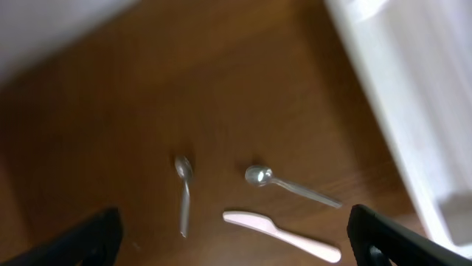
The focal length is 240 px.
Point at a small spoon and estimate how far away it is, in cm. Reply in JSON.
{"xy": [182, 163], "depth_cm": 37.8}
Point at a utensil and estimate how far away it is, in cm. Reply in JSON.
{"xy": [249, 220], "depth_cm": 36.2}
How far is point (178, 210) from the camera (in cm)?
39.0
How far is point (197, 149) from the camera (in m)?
0.378
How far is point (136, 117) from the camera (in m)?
0.401
